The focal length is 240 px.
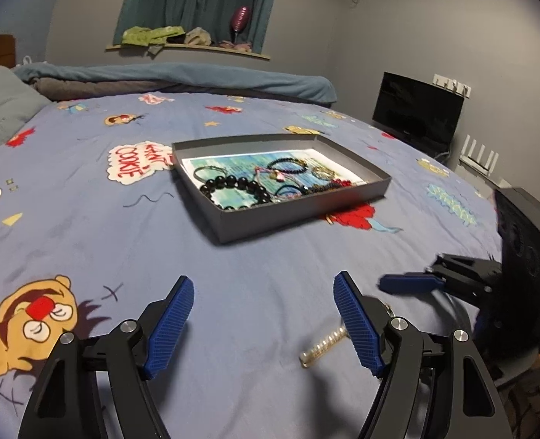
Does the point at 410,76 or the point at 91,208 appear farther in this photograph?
the point at 410,76

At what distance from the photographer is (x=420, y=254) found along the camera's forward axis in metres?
0.23

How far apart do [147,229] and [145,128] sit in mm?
370

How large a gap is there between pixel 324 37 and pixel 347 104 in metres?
0.94

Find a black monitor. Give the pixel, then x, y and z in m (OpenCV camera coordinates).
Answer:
(417, 113), at (1.056, -0.753, 1.311)

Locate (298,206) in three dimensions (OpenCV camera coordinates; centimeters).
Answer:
(2.9, -1.3, 23.7)

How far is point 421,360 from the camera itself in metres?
0.05

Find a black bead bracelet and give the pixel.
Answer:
[242,185]

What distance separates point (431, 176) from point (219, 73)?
3.377ft

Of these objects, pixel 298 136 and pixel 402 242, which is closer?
pixel 402 242

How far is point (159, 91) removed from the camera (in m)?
0.88

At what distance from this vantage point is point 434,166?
67.1 cm

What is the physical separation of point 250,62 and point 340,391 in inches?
99.27

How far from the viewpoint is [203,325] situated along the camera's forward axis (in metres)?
0.14

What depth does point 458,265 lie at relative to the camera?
159 mm

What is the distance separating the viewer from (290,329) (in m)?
0.14

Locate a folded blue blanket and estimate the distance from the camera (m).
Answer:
(173, 78), 0.880 m

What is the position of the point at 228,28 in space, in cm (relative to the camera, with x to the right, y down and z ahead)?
(-48.3, -227.6, 207.9)

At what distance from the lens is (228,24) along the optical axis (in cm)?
204.7

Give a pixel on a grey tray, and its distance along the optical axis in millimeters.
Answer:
[303, 214], 251 millimeters

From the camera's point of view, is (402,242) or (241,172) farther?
(241,172)
